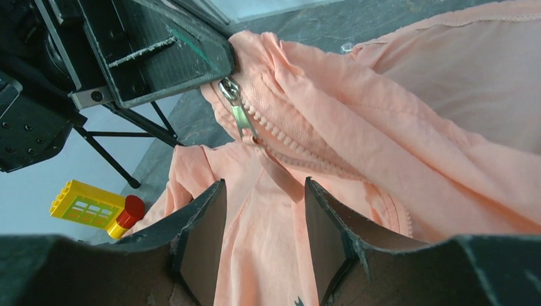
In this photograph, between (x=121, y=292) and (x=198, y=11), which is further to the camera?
(x=198, y=11)

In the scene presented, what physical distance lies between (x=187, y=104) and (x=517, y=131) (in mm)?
596

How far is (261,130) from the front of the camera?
0.129 metres

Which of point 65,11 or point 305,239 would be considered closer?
point 65,11

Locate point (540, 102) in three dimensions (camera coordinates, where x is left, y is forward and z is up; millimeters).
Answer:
(-184, 191, 34)

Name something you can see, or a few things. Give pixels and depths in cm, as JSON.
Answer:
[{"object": "silver zipper slider", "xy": [236, 108], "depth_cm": 13.2}, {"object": "jacket", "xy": [384, 114], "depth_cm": 11.7}]

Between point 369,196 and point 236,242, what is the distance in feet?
0.534

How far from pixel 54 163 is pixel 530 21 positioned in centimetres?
88.0

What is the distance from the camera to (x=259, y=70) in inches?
4.71

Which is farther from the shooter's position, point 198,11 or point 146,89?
point 146,89

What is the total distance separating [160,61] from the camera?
0.147 metres

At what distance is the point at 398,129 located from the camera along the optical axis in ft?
0.373

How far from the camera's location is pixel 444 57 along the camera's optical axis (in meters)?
0.254

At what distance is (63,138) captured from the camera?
243 millimetres

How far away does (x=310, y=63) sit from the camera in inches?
4.68

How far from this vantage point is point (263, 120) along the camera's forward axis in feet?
0.407

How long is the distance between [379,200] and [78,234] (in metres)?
0.834

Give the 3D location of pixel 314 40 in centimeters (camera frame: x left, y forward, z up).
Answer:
(-6.6, 42.0, 16.9)
